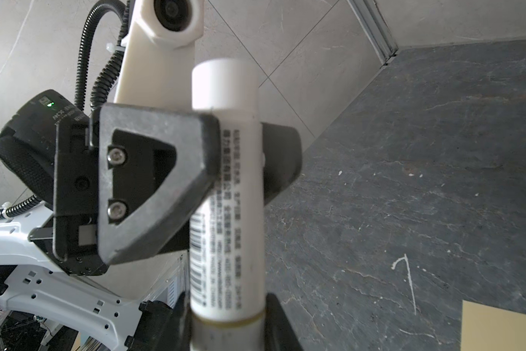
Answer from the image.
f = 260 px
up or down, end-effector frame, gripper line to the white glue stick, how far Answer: 3.8 centimetres up.
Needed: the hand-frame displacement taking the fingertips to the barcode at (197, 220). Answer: 0.9 centimetres to the left, 3.5 centimetres up and 0.2 centimetres forward.
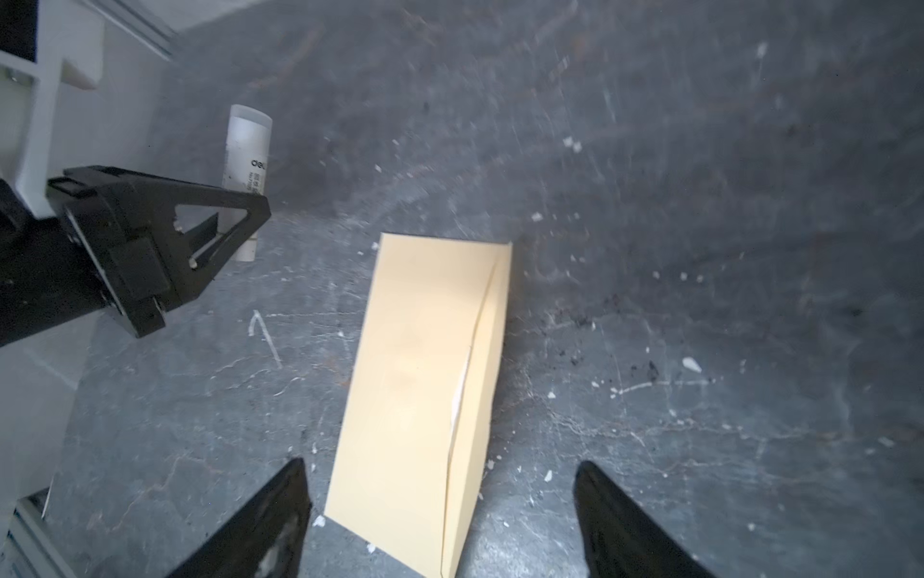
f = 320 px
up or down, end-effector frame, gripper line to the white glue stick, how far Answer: 8.3 centimetres up.
